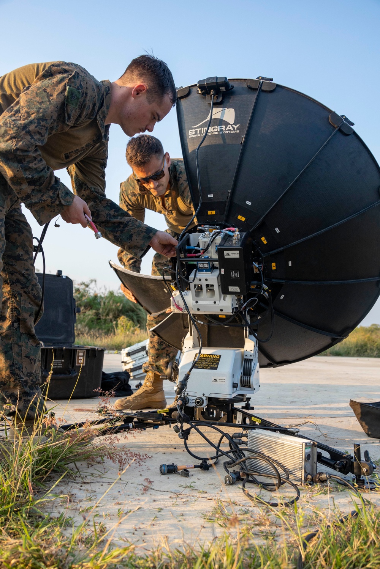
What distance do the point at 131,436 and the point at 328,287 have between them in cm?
179

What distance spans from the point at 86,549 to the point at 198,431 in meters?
1.10

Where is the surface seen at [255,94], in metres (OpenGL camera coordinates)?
(0.47, 1.37, -3.16)

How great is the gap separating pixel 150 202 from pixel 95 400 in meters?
2.43

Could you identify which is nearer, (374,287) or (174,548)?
(174,548)

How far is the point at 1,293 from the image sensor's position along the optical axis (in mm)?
2508

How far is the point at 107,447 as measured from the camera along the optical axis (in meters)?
2.64

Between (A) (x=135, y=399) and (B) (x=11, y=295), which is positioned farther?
(A) (x=135, y=399)

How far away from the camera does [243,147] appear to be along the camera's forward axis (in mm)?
3105

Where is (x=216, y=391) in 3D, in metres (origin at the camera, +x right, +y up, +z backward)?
(0.17, -0.68, -2.77)

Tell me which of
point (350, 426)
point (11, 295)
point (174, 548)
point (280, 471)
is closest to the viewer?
point (174, 548)

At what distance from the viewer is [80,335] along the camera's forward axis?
15453 mm

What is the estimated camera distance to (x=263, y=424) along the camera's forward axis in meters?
2.69

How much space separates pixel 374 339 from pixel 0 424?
1542 centimetres

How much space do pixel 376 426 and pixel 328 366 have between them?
6.77 metres

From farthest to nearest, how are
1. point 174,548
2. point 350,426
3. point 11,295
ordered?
point 350,426, point 11,295, point 174,548

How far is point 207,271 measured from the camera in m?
2.88

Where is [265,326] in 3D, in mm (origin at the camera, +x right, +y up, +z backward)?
(556, -308, -3250)

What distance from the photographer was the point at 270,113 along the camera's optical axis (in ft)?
10.2

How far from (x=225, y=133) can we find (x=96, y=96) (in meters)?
1.00

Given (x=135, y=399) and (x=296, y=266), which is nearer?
(x=296, y=266)

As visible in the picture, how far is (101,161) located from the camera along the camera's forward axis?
3295 millimetres

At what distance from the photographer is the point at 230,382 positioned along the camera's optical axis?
2777 mm
